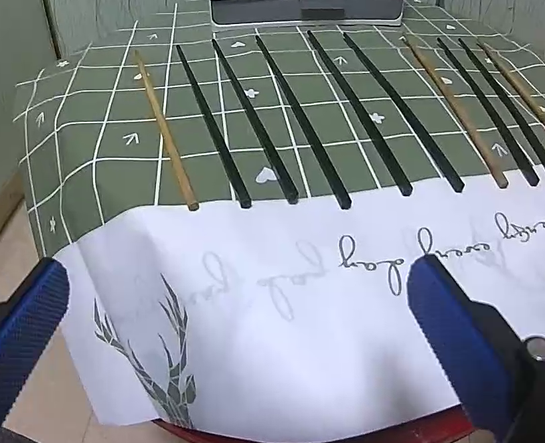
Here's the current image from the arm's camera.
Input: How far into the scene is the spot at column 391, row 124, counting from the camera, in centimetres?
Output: 31.3 centimetres
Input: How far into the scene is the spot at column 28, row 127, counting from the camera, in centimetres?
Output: 32.7 centimetres
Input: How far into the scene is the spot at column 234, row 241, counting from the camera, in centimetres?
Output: 23.3 centimetres
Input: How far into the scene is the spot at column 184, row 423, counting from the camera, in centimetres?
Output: 25.0 centimetres
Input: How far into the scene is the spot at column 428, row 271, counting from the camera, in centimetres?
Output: 10.9 centimetres
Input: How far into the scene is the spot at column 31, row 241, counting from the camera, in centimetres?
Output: 78.8 centimetres
